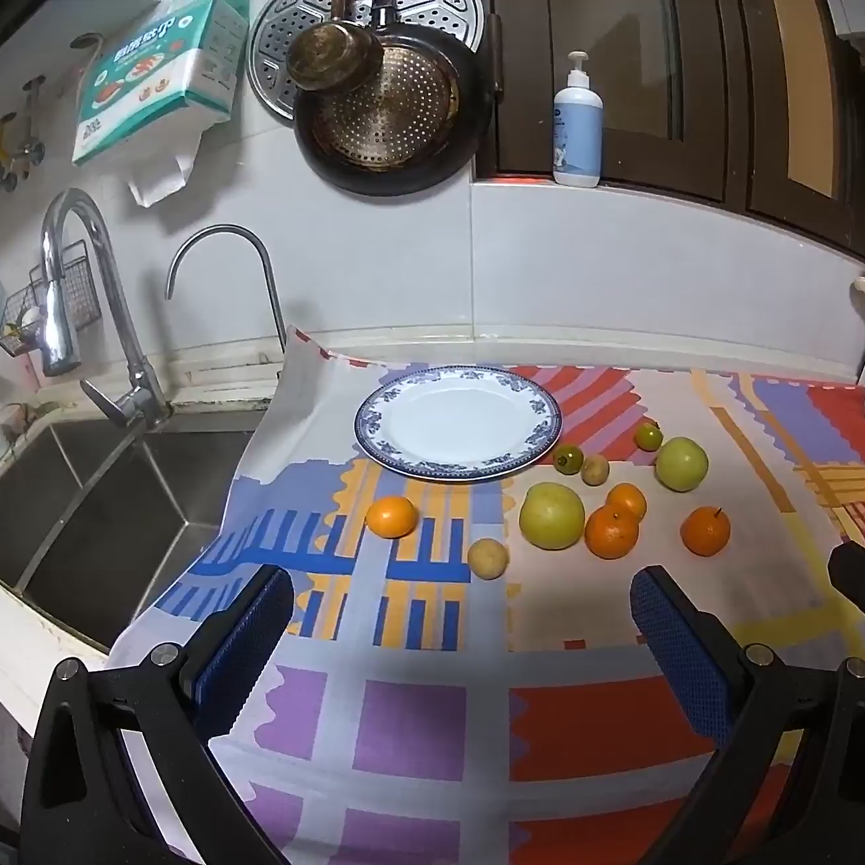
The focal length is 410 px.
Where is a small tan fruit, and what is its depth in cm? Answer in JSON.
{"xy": [486, 557], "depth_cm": 27.7}
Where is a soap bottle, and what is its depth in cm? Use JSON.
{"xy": [579, 109], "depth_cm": 33.4}
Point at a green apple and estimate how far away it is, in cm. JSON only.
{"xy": [683, 464], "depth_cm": 32.5}
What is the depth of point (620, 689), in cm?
20.8
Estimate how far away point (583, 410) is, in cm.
45.7
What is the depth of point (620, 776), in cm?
16.2
